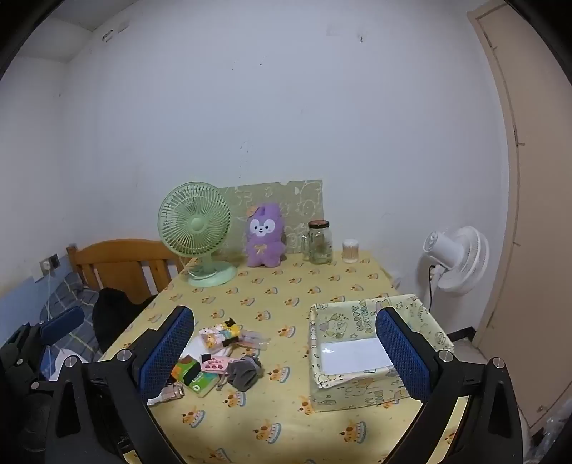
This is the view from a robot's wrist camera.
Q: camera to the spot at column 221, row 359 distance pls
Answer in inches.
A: 13.3in
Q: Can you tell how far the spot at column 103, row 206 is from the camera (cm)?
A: 81.9cm
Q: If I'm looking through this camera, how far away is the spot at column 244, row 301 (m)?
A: 0.564m
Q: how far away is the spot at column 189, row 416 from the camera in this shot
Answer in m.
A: 0.238m
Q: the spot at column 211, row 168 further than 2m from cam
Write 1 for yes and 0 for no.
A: 0
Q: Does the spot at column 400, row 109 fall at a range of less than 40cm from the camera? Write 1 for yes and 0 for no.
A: 0
